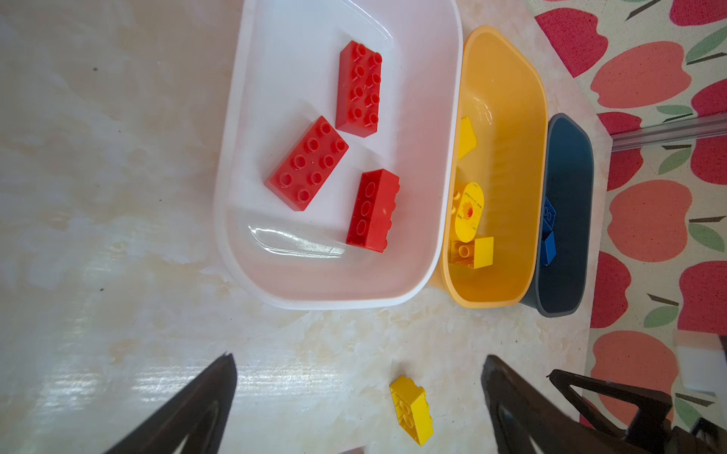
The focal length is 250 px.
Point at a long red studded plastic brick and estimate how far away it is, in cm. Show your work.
Position in the image: (375, 205)
Opposite edges: (365, 248), (383, 169)
Size in pixels = √((383 - 365)² + (248 - 169)²) = 81 px
Real size ≈ 6.3 cm
Depth = focal length × real size / size in pixels = 250 × 6.3 / 81 = 19.4 cm
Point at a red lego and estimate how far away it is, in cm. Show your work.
Position in the image: (296, 182)
Opposite edges: (281, 200), (336, 132)
Size in pixels = √((336 - 281)² + (200 - 132)²) = 87 px
Real size ≈ 6.6 cm
Depth = focal length × real size / size in pixels = 250 × 6.6 / 87 = 19.0 cm
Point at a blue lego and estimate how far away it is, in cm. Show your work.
Position in the image: (549, 237)
Opposite edges: (547, 265), (548, 232)
Size in pixels = √((548 - 547)² + (265 - 232)²) = 33 px
Real size ≈ 4.7 cm
Depth = focal length × real size / size in pixels = 250 × 4.7 / 33 = 35.6 cm
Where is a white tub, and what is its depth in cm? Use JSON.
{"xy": [289, 257], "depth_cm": 20.2}
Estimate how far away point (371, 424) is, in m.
0.255
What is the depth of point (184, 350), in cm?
17.0
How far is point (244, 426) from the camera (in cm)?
19.1
